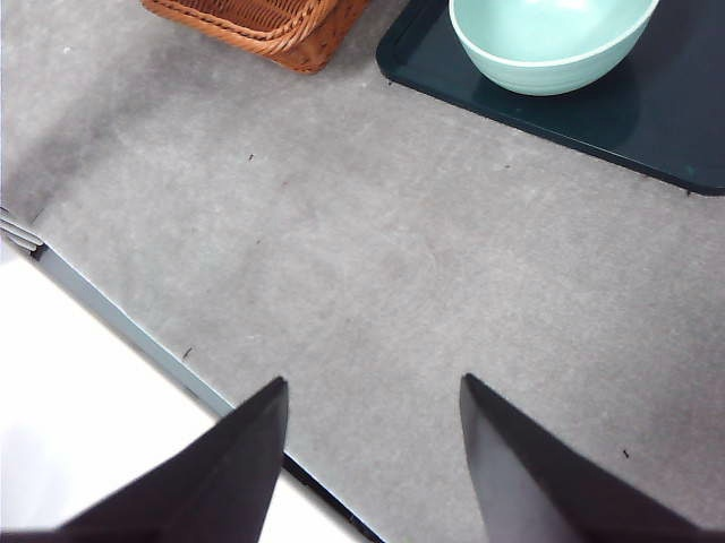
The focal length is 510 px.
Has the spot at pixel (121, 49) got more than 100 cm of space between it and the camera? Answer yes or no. No
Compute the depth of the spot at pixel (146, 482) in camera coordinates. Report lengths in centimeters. About 7.8 cm
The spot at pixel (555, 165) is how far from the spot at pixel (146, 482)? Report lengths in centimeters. About 30.2 cm
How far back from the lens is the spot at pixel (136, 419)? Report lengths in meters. About 0.346 m
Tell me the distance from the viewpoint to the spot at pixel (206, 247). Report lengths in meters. About 0.382 m
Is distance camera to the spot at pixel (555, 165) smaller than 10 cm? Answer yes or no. No
